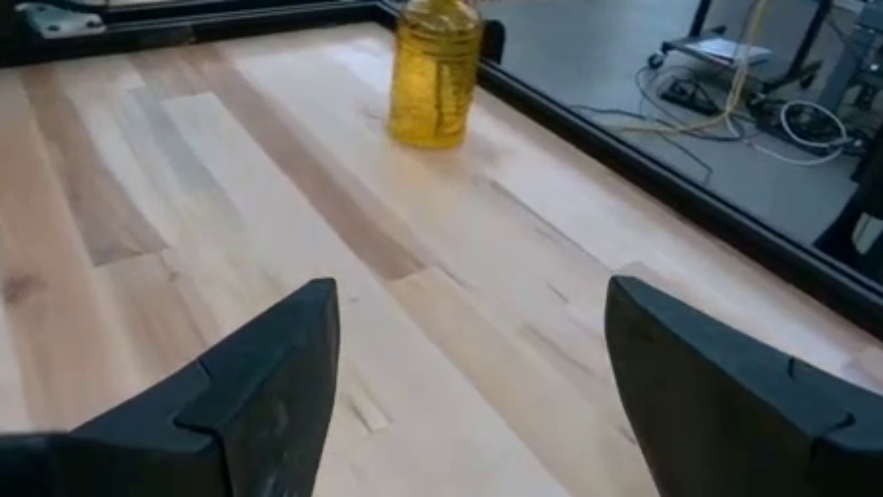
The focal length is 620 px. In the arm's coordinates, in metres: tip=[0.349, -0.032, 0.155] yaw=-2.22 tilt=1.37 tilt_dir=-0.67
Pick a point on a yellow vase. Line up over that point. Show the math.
Yellow vase: pixel (435, 70)
Going straight down, the gripper lands: below the picture
Offset right in the picture ≈ 0.010 m
Offset up in the picture ≈ 0.354 m
Picture right, in the arm's axes = (cos(yaw), sin(yaw)) = (cos(-2.22), sin(-2.22)) = (-0.605, -0.797)
Picture up, in the arm's axes = (-sin(yaw), cos(yaw)) = (0.797, -0.605)
Move = offset right × picture right + offset up × picture up = 0.010 × (-0.605, -0.797) + 0.354 × (0.797, -0.605) = (0.276, -0.222) m
Target = tip + move = (0.349, -0.032) + (0.276, -0.222) = (0.625, -0.254) m
Distance to move = √(0.276² + (-0.222)²) = 0.354 m
Already lined up (within 0.02 m)? 0.354 ≥ 0.02, so no
